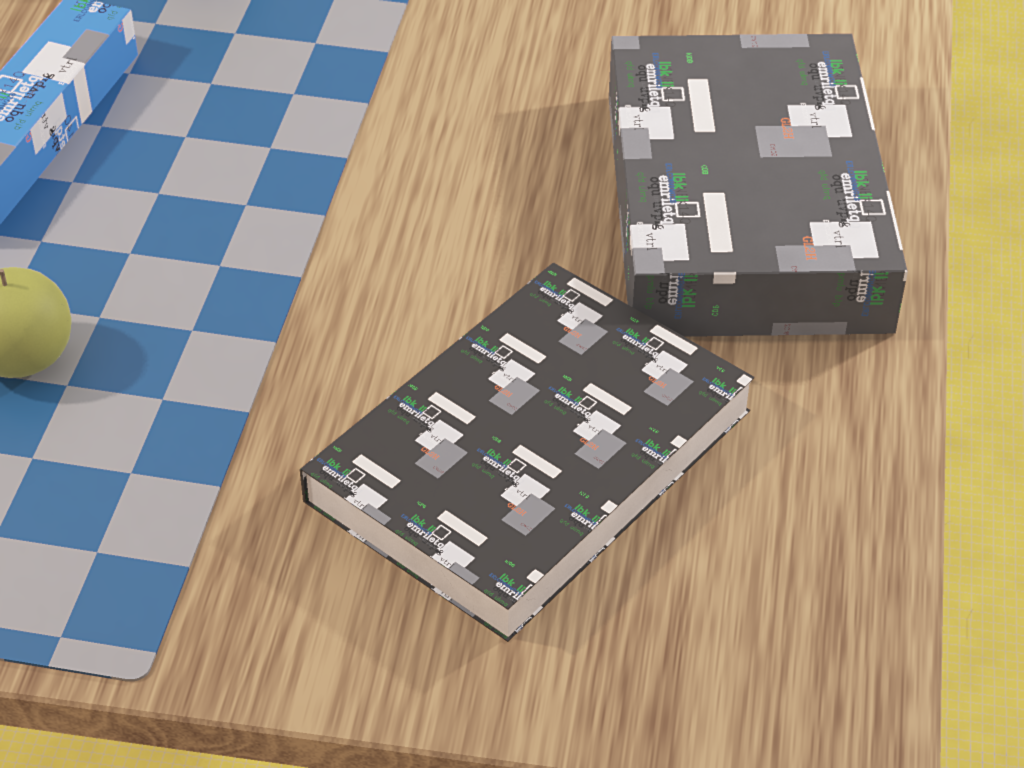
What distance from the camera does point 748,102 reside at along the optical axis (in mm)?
1203

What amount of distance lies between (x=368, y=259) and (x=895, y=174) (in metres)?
0.32

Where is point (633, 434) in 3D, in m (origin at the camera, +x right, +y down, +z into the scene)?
(0.062, 0.026, 1.049)

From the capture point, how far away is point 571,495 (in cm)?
102.0

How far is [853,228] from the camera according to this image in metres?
1.13

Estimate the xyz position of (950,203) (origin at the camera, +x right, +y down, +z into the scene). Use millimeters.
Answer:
(470, -193, 2190)

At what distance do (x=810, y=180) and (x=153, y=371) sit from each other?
0.38 meters

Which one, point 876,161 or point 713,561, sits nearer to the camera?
point 713,561

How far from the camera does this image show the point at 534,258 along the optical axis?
3.870ft

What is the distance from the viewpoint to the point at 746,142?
1.18 meters

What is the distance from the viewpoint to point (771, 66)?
1227 mm

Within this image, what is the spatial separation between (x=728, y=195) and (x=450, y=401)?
208 mm

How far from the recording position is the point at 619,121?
1.19 meters

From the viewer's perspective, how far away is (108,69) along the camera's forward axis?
1273 mm

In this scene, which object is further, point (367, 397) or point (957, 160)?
point (957, 160)

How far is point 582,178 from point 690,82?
86mm

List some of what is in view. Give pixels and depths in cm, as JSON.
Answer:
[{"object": "box", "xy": [752, 186], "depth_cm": 115.1}]

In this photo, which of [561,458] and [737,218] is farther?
[737,218]
